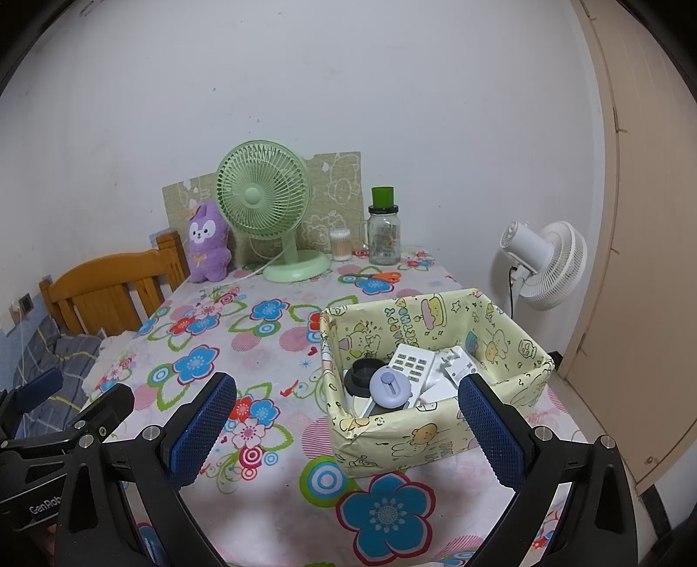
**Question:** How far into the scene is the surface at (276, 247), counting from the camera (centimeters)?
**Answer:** 74.8 cm

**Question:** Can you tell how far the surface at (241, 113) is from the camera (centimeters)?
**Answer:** 55.8 cm

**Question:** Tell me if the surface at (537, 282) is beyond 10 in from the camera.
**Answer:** yes

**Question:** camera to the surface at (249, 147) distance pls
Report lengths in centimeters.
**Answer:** 44.4 cm

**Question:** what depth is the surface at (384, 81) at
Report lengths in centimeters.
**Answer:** 54.7 cm

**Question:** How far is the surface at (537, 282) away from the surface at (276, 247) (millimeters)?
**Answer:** 769 mm

